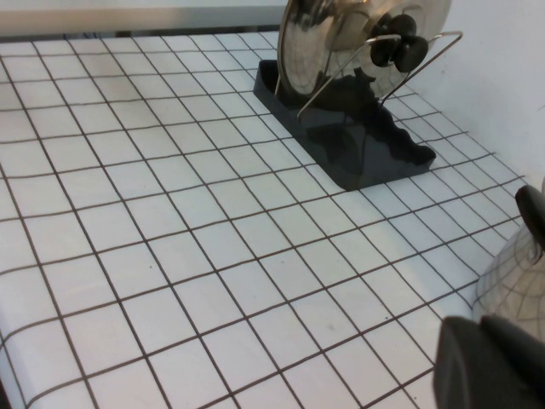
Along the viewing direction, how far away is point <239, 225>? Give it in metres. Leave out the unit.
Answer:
0.464
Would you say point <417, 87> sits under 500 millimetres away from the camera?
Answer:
Nope.
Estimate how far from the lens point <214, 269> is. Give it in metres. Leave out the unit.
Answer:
0.418
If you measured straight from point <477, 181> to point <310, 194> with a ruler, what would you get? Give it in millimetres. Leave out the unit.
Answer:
246
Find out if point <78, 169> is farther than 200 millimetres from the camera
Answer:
Yep.
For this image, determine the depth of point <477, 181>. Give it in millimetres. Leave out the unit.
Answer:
645
